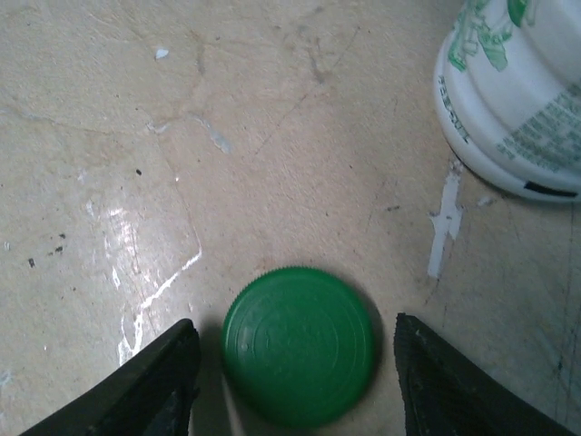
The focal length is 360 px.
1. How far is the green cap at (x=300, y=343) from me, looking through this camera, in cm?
~9.4cm
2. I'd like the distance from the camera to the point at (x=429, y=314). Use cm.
~9.8cm
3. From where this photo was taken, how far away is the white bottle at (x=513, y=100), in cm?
~7.6cm
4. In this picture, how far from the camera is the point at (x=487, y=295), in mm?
~99mm
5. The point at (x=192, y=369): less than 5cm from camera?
no
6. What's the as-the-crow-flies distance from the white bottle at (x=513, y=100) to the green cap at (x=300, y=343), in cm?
~7.6cm
